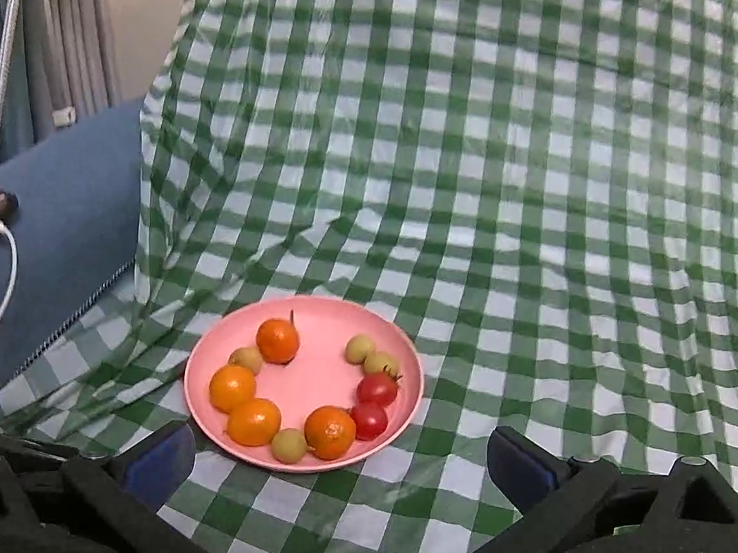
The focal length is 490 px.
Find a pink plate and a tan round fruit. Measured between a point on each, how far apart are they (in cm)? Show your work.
Pink plate: at (319, 376), depth: about 41.8 cm
Tan round fruit: at (363, 344), depth: about 42.8 cm
Offset in the image plane: about 4.7 cm
Depth offset = 42.8 - 41.8 = 1.0 cm
Straight-line distance = sqrt(offset in the image plane^2 + depth offset^2) = sqrt(4.7^2 + 1.0^2) = 4.8 cm
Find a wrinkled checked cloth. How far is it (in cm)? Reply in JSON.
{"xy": [586, 168], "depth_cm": 59.0}
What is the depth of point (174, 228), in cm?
54.5
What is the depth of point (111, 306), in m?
0.455
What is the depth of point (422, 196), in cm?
63.8
